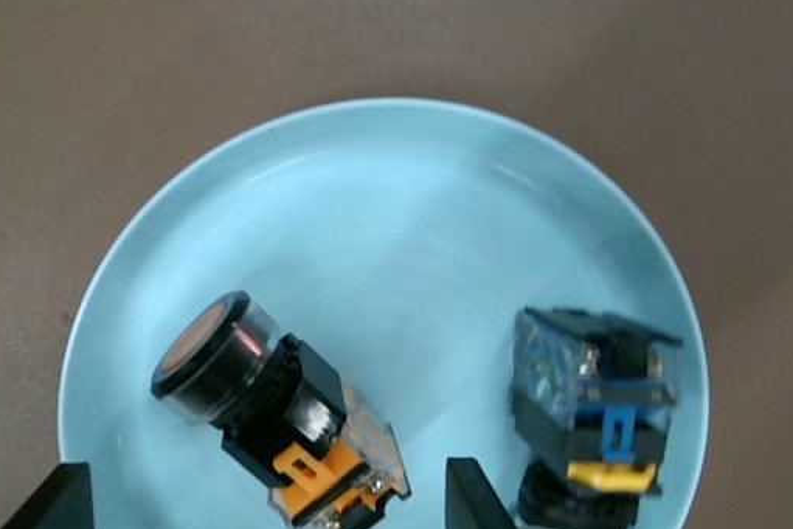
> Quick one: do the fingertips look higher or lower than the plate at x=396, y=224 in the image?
Lower
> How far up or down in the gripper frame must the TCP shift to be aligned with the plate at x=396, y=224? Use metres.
0.067 metres up
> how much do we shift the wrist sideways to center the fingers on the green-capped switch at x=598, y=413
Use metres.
0.085 metres to the right
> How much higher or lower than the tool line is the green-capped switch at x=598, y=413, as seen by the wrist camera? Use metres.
0.020 metres up
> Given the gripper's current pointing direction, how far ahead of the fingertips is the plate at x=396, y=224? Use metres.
0.022 metres
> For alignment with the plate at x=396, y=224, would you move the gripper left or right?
Right
